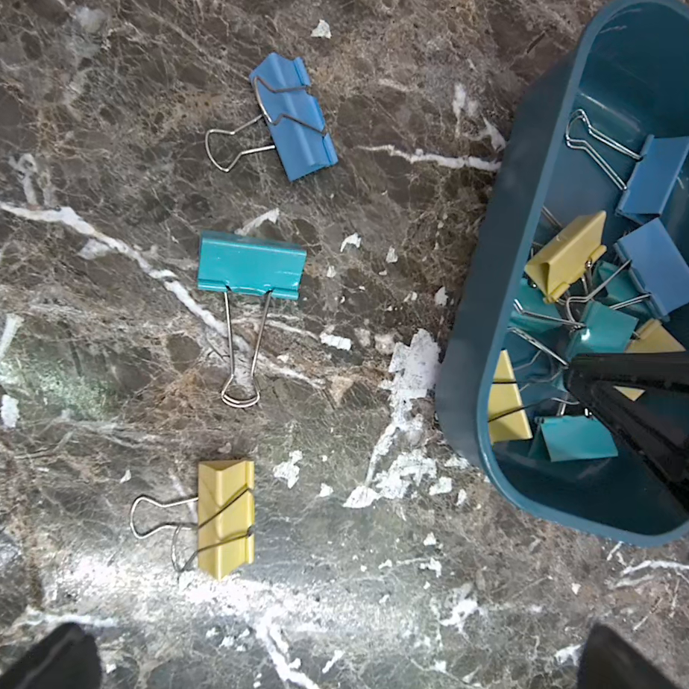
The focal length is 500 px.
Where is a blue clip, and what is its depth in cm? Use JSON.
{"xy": [655, 264], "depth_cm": 29.7}
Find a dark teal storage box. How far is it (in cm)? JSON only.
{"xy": [659, 74], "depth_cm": 28.1}
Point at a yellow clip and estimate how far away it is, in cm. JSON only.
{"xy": [560, 264], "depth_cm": 28.2}
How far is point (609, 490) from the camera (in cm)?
30.4
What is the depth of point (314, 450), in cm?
27.3
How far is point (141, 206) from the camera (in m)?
0.239
